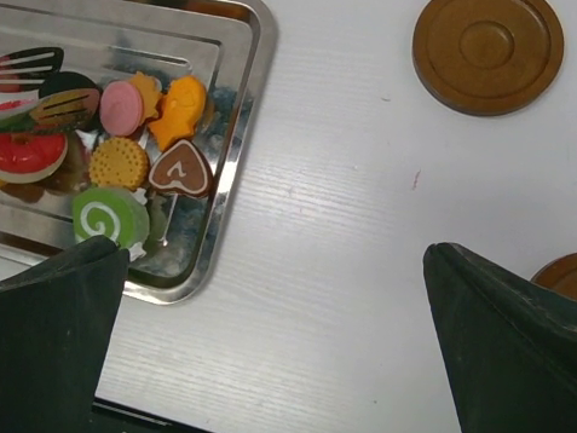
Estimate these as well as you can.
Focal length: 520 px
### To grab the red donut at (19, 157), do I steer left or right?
Left

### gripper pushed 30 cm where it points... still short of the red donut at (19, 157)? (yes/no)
No

